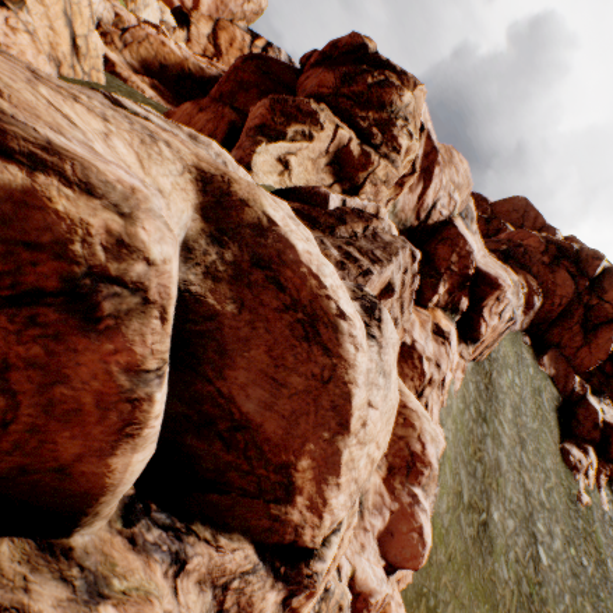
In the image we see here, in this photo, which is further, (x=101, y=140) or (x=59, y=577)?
(x=101, y=140)

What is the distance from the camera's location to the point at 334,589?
12.6m

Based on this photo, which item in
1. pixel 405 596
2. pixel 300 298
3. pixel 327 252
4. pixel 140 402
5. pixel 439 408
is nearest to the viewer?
pixel 140 402

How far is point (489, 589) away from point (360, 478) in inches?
1054

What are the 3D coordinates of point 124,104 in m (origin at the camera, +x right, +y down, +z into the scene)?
(-2.71, -3.01, 6.95)

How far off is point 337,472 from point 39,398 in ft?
10.7

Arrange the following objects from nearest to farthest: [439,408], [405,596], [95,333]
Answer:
1. [95,333]
2. [405,596]
3. [439,408]

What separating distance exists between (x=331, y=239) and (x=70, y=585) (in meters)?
9.10

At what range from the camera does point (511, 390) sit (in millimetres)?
37233

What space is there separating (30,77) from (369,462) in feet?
18.6

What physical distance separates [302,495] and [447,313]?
75.8ft

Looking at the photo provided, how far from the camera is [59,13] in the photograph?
84.3ft

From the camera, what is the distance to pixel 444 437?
24560 mm

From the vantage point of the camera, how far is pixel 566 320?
46468 mm

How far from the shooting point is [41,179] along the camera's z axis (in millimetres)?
2795

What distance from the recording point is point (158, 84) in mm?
36655

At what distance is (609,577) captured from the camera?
124ft

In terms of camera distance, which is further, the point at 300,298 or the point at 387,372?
the point at 387,372

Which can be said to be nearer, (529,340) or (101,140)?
(101,140)

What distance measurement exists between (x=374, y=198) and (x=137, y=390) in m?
16.2

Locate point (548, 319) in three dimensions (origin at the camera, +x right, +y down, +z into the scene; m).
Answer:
(24.84, 1.38, 45.31)

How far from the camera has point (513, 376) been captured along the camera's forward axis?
126 ft

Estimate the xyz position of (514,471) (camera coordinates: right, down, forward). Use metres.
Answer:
(15.74, 12.48, 32.69)
